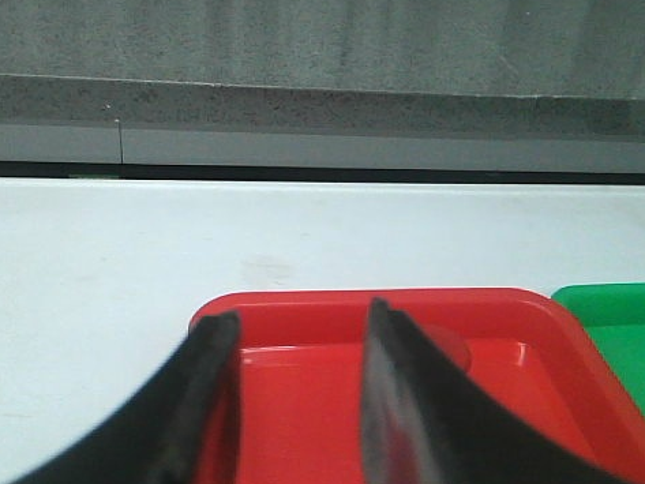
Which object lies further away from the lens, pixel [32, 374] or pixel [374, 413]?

pixel [32, 374]

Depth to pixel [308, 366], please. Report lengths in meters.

0.453 meters

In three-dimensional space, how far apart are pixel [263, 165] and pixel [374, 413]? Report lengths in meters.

0.543 meters

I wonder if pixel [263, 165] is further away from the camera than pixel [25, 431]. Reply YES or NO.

YES

